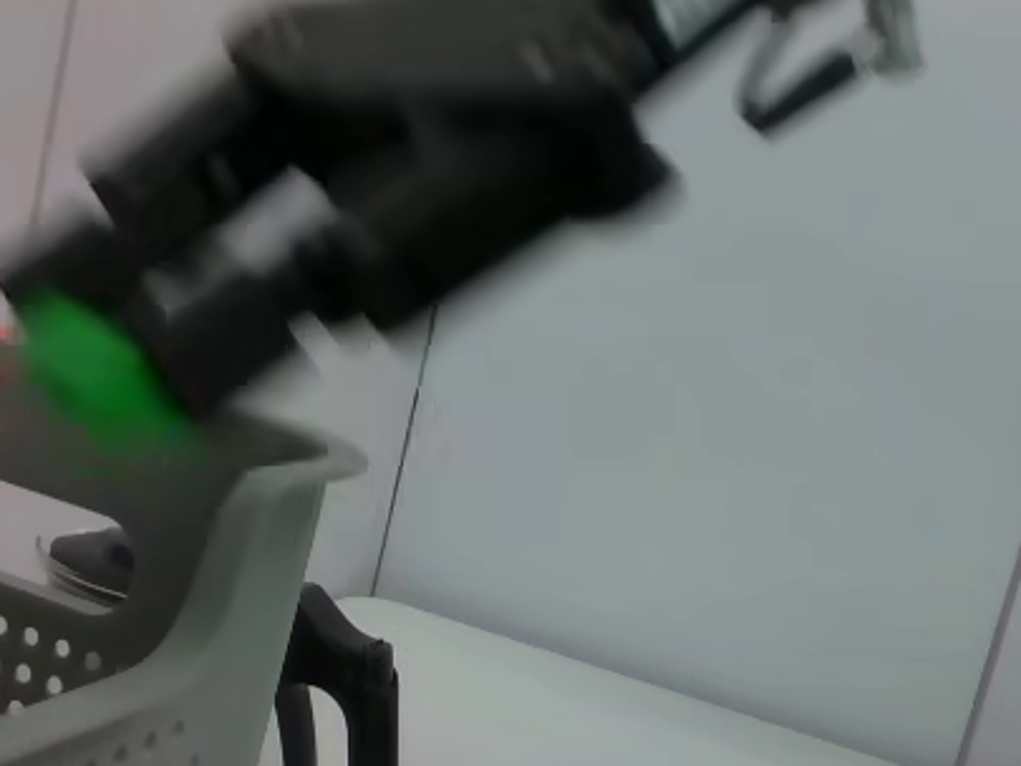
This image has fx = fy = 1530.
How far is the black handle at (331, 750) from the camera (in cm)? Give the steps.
True size ≈ 4.0 cm
Edge pixels: (284, 751), (397, 750)
Size in the image = √((397 - 284)² + (751 - 750)²) = 113 px
Depth = focal length · true size / size in the image = 1530 · 4.0 / 113 = 54.2 cm
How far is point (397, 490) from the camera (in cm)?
100.7
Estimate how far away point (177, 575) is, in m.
0.39
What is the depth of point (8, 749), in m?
0.24
